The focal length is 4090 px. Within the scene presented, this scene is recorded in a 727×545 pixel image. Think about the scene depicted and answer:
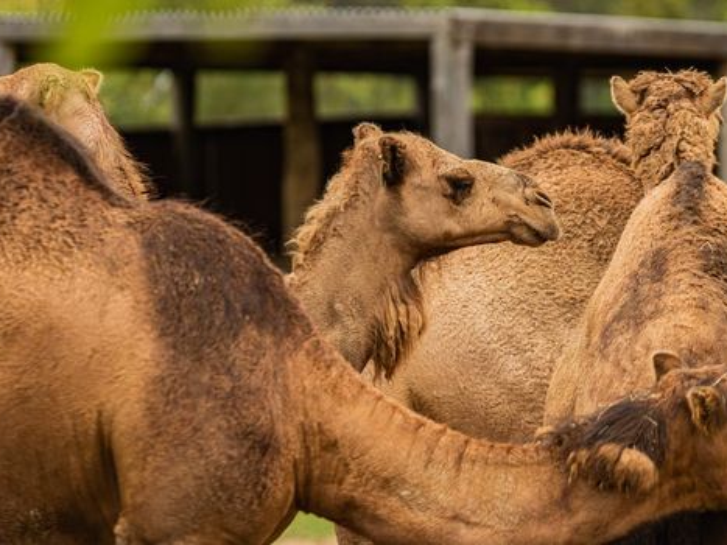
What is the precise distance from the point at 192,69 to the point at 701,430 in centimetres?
3089

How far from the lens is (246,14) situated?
545 centimetres

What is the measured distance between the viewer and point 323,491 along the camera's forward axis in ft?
37.3

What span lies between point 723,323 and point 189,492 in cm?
253

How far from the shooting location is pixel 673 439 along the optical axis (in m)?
11.1

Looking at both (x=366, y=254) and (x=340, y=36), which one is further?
(x=340, y=36)

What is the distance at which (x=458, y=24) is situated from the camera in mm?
30777

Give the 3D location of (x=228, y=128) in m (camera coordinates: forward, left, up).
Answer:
(43.14, 1.43, 1.52)

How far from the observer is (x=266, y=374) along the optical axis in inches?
438

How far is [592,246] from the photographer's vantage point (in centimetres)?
1674

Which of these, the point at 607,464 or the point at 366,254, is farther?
the point at 366,254

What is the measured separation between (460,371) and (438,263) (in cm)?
64

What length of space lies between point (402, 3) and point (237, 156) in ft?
77.4

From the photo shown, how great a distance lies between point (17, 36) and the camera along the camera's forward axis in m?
31.0

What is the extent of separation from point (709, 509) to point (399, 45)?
948 inches

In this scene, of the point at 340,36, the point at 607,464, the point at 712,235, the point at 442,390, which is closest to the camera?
the point at 607,464

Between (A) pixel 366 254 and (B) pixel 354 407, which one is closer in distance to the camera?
(B) pixel 354 407

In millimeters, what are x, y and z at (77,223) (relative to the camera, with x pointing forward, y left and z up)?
(11349, 794, 136)

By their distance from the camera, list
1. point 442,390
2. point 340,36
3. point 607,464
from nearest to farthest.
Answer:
point 607,464 < point 442,390 < point 340,36

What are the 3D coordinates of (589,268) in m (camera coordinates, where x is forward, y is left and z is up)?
(16.68, -0.92, 0.02)

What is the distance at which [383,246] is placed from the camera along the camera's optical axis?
15.2m

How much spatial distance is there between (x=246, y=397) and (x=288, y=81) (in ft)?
83.5

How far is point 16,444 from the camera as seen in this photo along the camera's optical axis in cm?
1106
